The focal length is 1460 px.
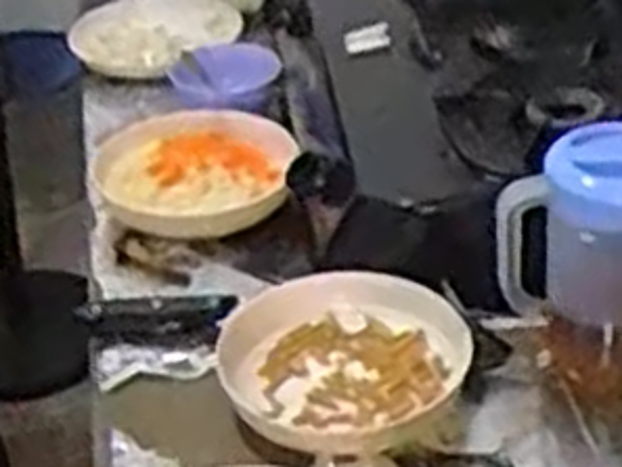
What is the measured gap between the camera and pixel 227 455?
1.039m

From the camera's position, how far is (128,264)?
4.105 ft

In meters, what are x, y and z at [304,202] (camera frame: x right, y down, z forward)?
(-0.005, -0.026, 1.218)

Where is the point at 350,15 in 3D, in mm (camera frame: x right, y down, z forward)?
(38, -206, 1397)

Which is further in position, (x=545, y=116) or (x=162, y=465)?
(x=545, y=116)

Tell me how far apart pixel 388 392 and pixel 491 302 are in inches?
4.27

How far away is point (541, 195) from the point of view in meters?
1.009

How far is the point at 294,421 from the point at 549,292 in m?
0.214

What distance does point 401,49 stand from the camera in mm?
1343

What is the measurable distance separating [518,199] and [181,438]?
0.979ft

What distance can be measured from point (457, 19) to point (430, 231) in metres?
0.350

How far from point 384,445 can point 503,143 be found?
0.309 meters

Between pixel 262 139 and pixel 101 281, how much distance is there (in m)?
0.202

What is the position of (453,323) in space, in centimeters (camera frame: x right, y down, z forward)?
(10.9, 6.9, 110.6)

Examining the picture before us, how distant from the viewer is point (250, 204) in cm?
125.3

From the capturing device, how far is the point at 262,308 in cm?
113.3

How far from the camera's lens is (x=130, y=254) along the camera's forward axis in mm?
1265

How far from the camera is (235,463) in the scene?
102.6 centimetres

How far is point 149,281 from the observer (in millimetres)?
1219
